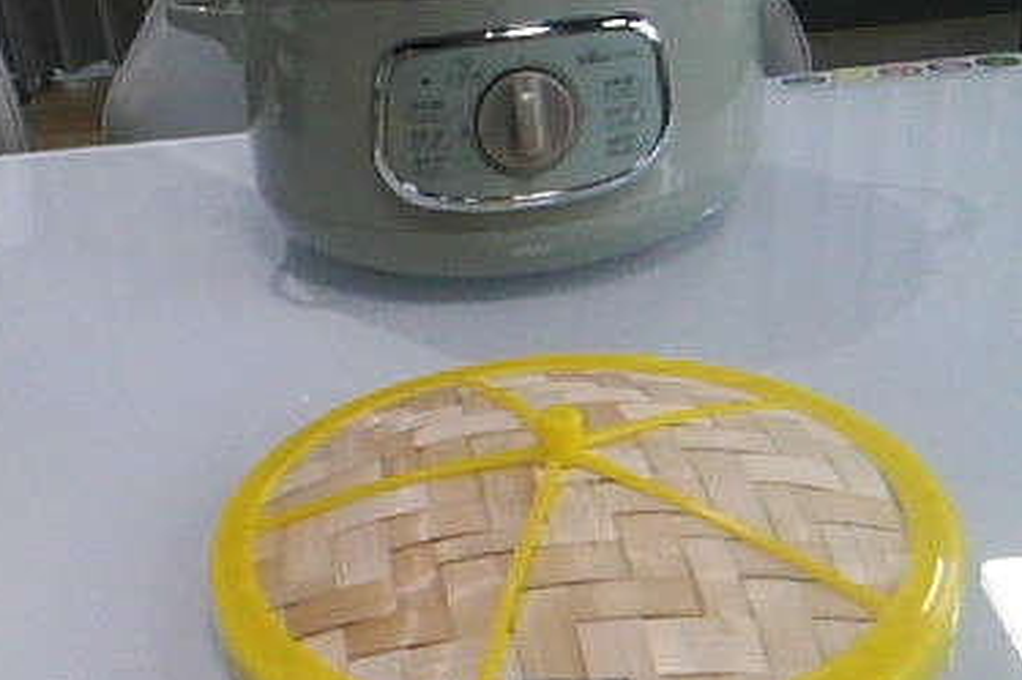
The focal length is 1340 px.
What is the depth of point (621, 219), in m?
0.574
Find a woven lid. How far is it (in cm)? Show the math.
Position in the image: (692, 533)
Edges: (214, 597), (957, 563)
Apparent size = √((957 − 214)² + (597 − 563)²) = 744 px
Actual size ≈ 20.7 cm
Depth = focal length × actual size ÷ apparent size = 1340 × 20.7 ÷ 744 = 37.3 cm
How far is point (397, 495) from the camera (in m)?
0.407
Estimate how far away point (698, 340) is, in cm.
54.8
